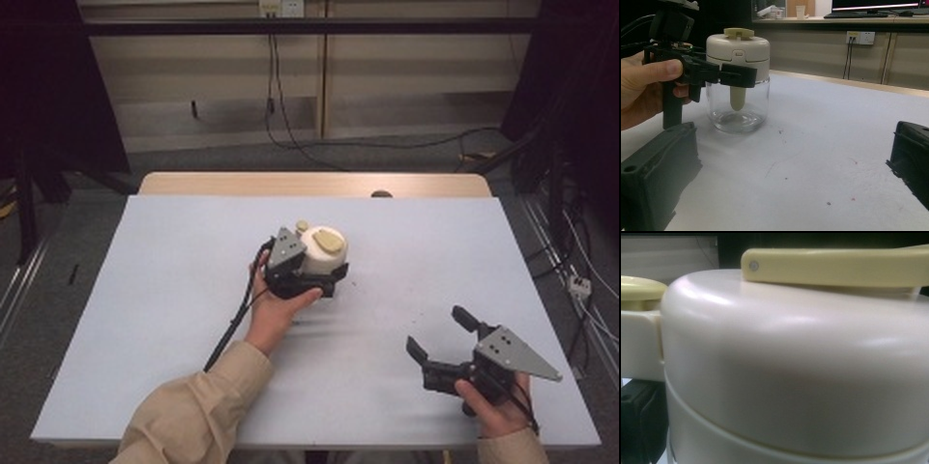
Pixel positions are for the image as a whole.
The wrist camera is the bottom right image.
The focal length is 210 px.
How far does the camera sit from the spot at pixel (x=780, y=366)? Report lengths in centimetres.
4.0 centimetres.
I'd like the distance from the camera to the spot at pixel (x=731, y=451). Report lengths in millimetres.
49 millimetres.
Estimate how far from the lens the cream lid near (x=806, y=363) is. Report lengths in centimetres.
3.9 centimetres.
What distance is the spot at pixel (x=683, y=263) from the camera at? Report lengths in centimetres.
131.3 centimetres.
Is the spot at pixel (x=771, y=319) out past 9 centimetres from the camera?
No.
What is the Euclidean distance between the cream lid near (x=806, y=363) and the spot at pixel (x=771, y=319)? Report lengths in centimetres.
1.1 centimetres.
